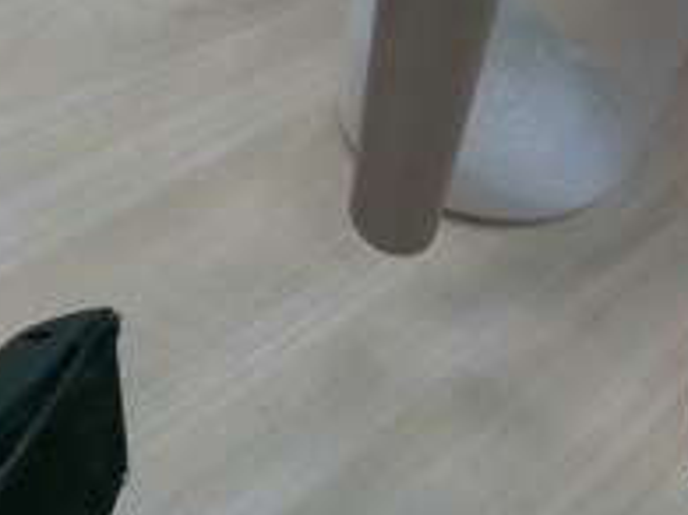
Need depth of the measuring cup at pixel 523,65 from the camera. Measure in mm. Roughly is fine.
148
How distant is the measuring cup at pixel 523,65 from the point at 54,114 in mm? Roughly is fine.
118
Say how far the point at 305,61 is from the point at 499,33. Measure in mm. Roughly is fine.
86
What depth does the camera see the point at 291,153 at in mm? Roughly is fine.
194
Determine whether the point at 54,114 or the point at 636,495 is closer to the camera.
point at 636,495
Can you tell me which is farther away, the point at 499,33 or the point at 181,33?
point at 181,33
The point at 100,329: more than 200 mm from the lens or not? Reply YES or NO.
NO.
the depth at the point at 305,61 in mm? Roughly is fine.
218
